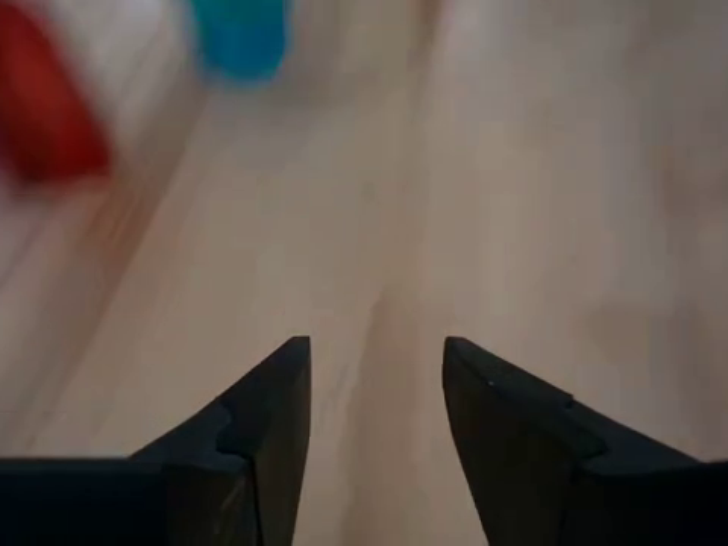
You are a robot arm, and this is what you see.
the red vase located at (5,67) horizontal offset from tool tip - Left: 14.0 cm.
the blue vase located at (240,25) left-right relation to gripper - Left.
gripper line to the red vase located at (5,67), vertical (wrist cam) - Up: 6.8 cm.
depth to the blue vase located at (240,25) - 24.9 cm.
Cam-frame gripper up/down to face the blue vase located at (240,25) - Up.
